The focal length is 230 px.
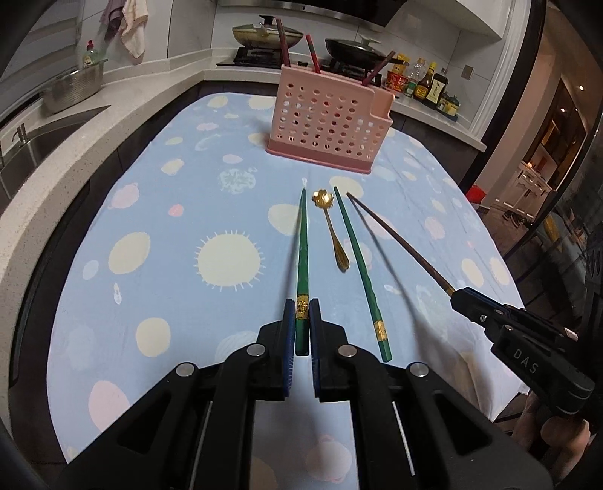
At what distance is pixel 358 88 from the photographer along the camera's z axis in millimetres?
264

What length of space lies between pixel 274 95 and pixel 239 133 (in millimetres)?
454

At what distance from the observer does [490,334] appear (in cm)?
10.4

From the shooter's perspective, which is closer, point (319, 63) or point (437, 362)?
point (437, 362)

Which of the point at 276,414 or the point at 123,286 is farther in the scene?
the point at 123,286

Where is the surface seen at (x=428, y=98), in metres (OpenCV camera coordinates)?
(0.697, -0.804, 0.953)

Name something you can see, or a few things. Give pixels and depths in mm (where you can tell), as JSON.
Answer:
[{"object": "gold flower spoon", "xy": [332, 230], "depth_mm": 270}, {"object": "green chopstick", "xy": [302, 249]}, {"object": "pink perforated utensil holder", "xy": [328, 121], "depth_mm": 308}]

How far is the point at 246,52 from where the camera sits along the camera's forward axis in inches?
28.76

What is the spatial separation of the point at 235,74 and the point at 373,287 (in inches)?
30.74

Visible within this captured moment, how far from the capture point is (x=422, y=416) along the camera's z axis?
1.63 inches

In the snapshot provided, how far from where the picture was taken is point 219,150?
32.6cm

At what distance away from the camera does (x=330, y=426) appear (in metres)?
0.137

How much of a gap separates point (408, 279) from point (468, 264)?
0.143m

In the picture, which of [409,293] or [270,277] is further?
[409,293]

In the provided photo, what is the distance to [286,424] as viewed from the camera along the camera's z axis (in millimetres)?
133

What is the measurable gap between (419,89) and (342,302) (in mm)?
1359

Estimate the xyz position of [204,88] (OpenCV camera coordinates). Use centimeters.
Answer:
(-34.1, -55.0, 62.8)

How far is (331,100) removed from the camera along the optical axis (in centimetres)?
28.3
